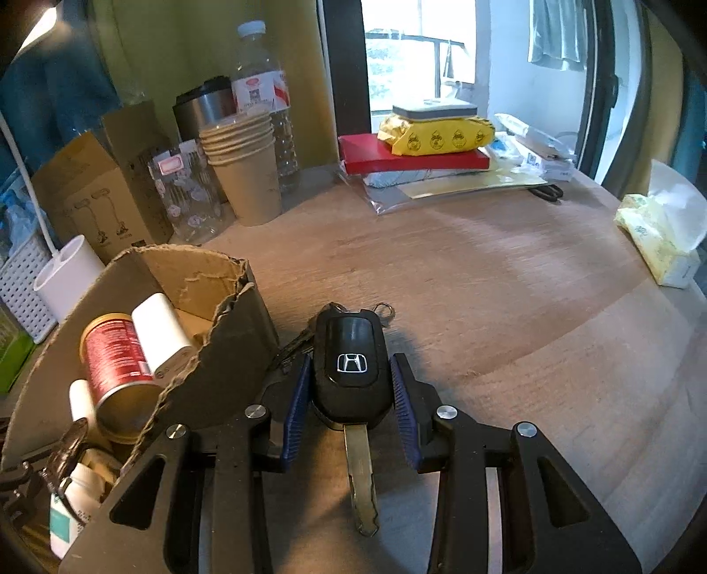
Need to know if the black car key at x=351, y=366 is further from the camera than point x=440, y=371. no
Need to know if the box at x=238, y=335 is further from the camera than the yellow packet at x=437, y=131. no
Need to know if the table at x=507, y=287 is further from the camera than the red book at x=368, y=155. no
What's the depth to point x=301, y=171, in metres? 0.362 m
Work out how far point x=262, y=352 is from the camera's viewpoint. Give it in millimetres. 138 mm
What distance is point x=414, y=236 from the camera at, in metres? 0.232 m
